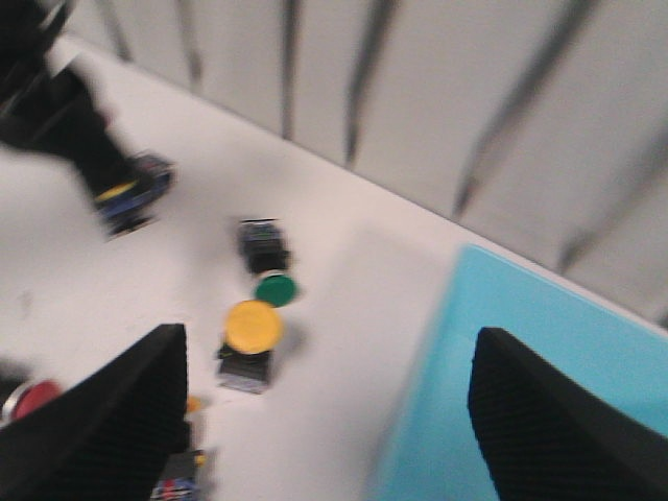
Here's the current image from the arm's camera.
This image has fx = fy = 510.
How much is the width of the round yellow-capped push-button located at (x=254, y=326)?
0.038 m.
Need depth of the round yellow-capped push-button located at (x=254, y=326) from the camera.
0.343 m.
